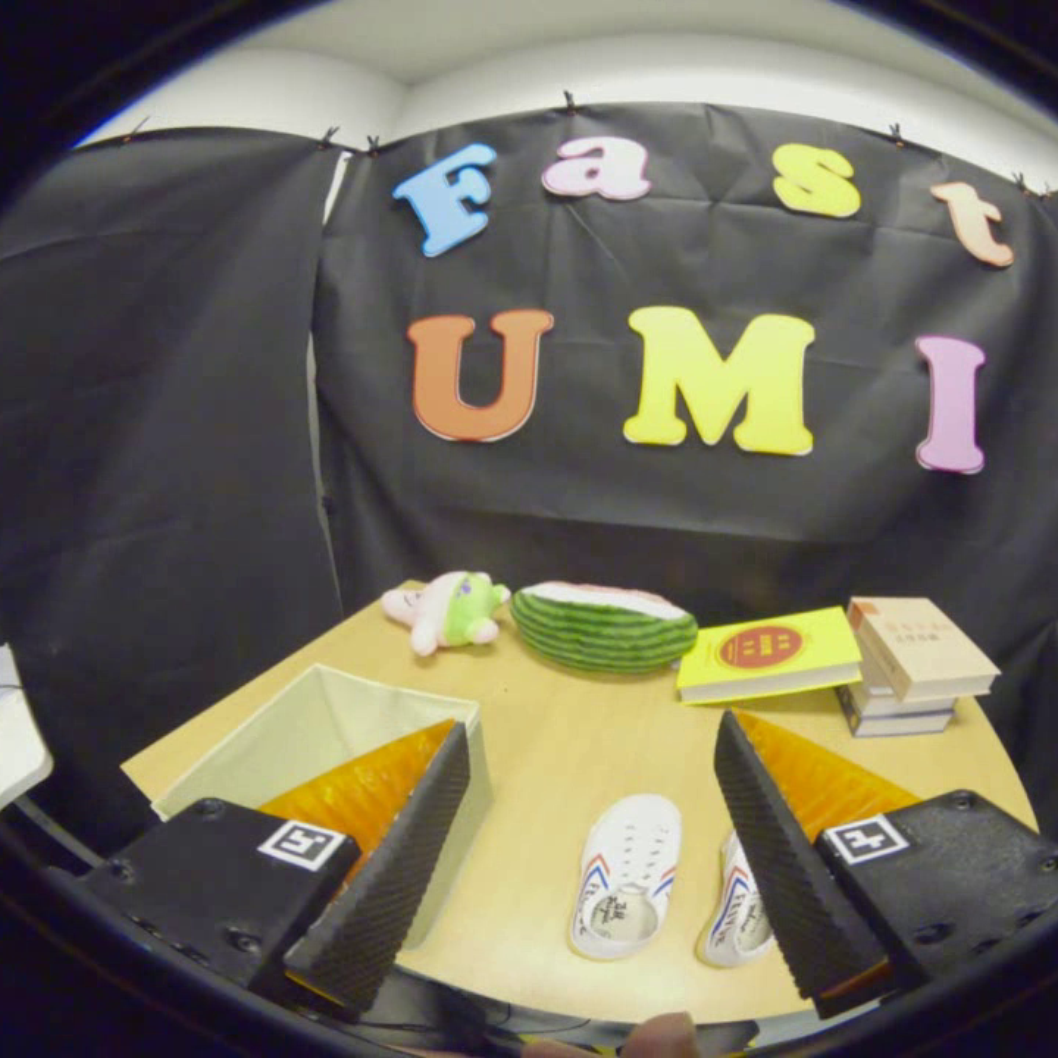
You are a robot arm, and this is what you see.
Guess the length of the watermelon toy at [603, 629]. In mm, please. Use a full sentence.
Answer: At its longest, the watermelon toy at [603, 629] measures roughly 286 mm.
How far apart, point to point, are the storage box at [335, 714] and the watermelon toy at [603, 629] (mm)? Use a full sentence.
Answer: The 3D distance between the storage box at [335, 714] and the watermelon toy at [603, 629] comes to 392 mm.
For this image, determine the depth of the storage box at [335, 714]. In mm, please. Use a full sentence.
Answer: The storage box at [335, 714] has a depth from the camera of 413 mm.
